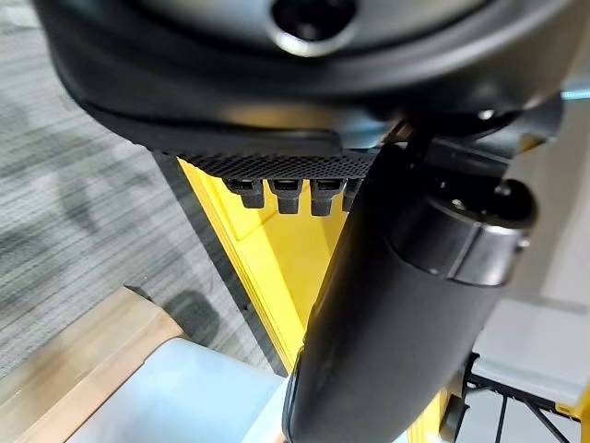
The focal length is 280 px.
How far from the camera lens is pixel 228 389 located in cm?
40.9

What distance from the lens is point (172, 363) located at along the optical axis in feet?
1.572

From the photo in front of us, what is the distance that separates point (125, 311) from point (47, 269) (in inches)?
6.33

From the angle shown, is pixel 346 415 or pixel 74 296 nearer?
pixel 346 415

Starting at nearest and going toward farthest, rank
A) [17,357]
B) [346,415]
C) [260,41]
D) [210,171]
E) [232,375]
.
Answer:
1. [260,41]
2. [346,415]
3. [210,171]
4. [232,375]
5. [17,357]

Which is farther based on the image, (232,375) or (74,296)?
(74,296)

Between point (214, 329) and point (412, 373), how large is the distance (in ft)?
2.976

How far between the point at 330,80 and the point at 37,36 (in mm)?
715

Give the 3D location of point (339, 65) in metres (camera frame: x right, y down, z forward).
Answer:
(0.005, -0.025, 0.042)

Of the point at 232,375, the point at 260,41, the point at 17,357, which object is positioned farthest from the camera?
the point at 17,357

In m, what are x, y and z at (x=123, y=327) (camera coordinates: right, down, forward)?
(-0.348, 0.179, 0.530)

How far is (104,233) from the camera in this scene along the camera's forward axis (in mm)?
596

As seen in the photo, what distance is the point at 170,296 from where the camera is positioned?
28.93 inches

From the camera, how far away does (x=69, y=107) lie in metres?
0.525

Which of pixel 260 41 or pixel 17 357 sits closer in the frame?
pixel 260 41

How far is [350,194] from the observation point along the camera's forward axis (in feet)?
0.464

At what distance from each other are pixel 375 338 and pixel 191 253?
2.546 feet

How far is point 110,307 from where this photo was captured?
0.576m

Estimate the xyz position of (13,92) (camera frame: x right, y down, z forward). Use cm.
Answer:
(-50.3, -23.8, 46.6)

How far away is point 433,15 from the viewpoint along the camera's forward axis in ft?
0.122

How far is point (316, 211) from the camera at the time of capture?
0.181 meters

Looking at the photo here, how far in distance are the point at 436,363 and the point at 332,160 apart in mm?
60
